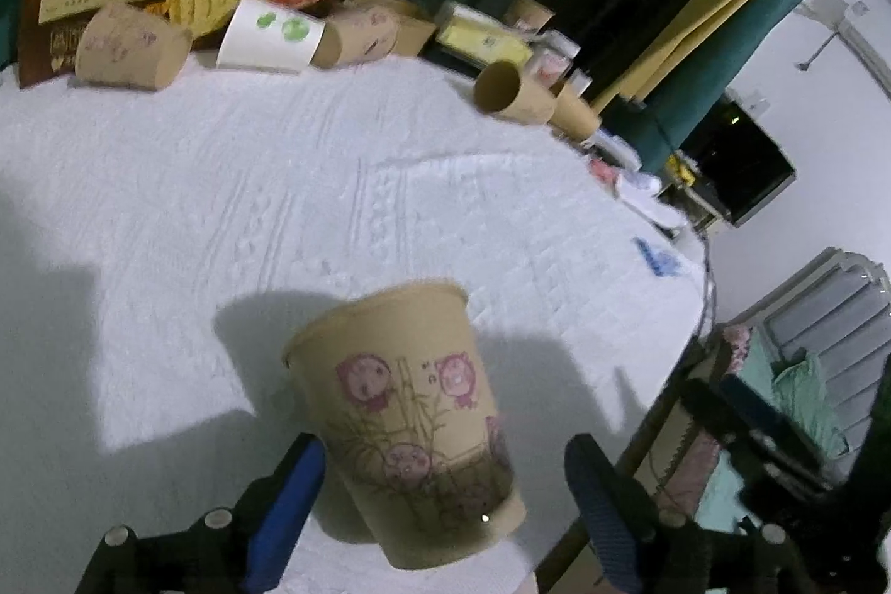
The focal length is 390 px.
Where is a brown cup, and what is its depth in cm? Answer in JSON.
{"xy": [389, 374], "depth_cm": 10.7}
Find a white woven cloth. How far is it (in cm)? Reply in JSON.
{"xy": [138, 249], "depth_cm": 14.2}
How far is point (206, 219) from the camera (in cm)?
16.9
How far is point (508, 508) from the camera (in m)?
0.113
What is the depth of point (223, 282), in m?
0.159
